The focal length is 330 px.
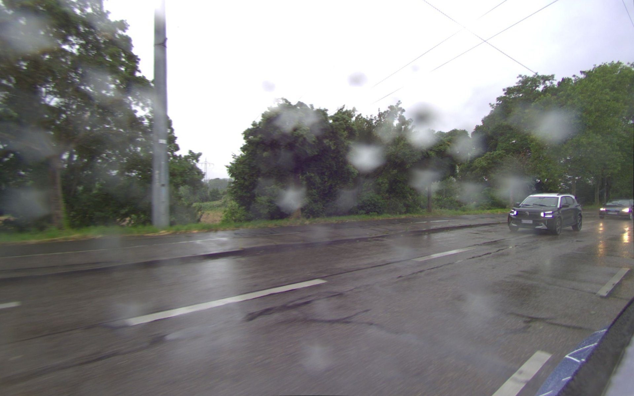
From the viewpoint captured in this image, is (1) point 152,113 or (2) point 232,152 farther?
(2) point 232,152

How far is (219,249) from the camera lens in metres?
8.19

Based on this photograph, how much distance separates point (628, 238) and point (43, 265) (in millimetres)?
17394

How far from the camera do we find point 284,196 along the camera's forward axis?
1787 cm

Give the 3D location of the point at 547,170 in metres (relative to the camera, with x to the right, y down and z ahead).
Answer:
(22.29, -2.16, 31.05)

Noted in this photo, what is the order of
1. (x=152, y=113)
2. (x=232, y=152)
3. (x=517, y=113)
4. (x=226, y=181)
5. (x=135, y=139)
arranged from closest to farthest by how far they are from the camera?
(x=152, y=113), (x=135, y=139), (x=232, y=152), (x=226, y=181), (x=517, y=113)

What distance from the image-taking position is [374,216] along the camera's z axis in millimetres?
16476

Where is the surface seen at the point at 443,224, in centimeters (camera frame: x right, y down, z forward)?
(593, 134, 1486)

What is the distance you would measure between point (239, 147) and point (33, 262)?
342 inches

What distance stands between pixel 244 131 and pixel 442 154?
1269cm

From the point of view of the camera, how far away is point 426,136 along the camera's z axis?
1851cm

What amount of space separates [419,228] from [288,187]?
8.32 m

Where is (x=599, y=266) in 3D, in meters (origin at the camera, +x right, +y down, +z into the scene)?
(6.17, 1.49, 7.05)

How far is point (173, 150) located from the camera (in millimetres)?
16287

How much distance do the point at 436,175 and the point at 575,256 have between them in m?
12.2

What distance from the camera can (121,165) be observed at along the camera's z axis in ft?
46.2

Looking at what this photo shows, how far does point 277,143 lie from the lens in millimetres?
12492

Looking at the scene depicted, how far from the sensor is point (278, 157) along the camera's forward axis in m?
13.9

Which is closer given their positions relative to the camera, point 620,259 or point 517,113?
point 620,259

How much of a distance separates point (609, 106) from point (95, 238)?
128 ft

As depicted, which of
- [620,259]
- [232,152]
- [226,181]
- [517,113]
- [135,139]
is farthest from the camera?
[517,113]

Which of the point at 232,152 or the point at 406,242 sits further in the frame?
the point at 232,152

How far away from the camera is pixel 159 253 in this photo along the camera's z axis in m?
7.49
